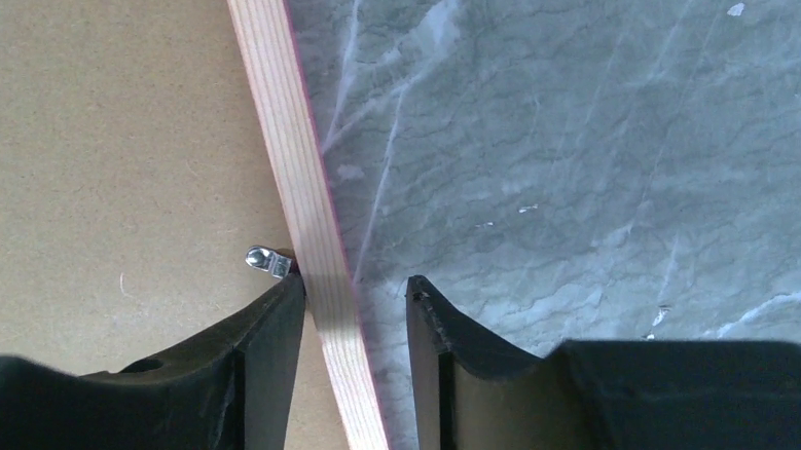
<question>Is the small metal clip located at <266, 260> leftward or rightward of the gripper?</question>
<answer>left</answer>
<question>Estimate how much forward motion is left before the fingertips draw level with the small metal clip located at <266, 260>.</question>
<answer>7 mm</answer>
